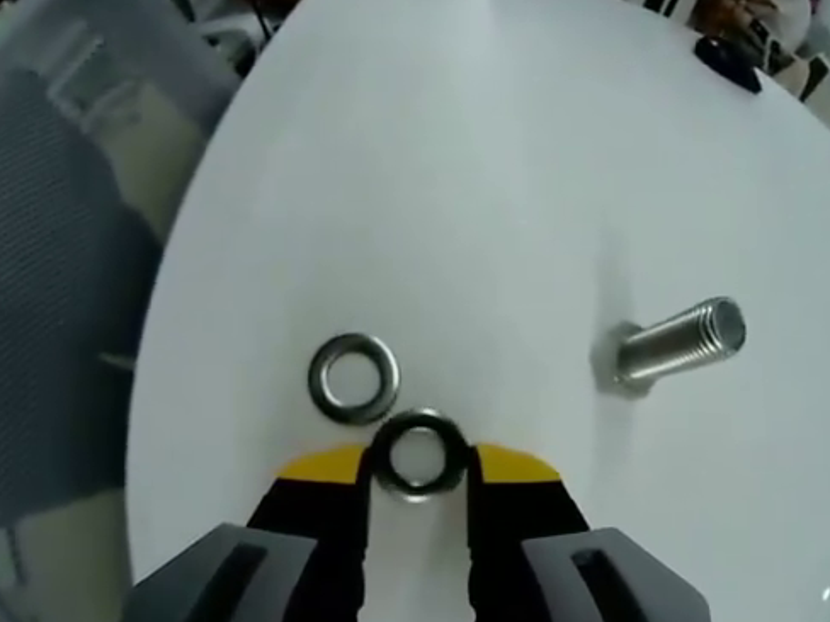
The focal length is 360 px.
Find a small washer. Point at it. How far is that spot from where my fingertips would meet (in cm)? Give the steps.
Where the fingertips would meet: at (419, 454), depth ~ 12.5 cm
Small washer: at (352, 342), depth ~ 13.7 cm
Ahead = object depth - fingertip depth = 13.7 - 12.5 = 1.2 cm
Right of the fingertips ~ -2.5 cm
Down from the fingertips ~ -4.2 cm
Total distance = sqrt(ahead**2 + right**2 + down**2) = sqrt(1.2**2 + (-2.5)**2 + (-4.2)**2) = 5.0 cm
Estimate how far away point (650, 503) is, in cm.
11.0
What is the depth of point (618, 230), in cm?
15.4
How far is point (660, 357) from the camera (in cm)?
9.7
